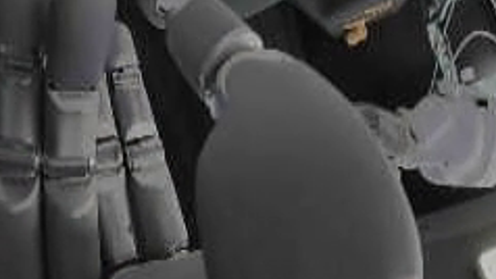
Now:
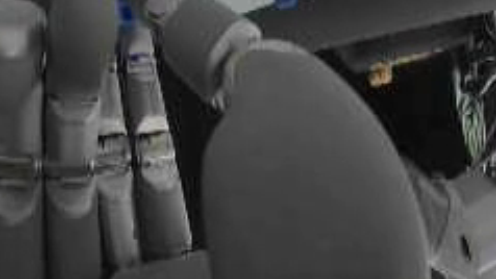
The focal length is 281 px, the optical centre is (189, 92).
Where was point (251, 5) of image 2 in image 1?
out of view
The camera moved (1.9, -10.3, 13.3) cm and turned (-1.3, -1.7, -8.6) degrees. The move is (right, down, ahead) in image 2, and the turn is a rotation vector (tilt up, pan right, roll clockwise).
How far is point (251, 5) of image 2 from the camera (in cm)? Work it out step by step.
Same point in image 1: out of view, so can't triangulate
Estimated depth ≈ 23.9 cm
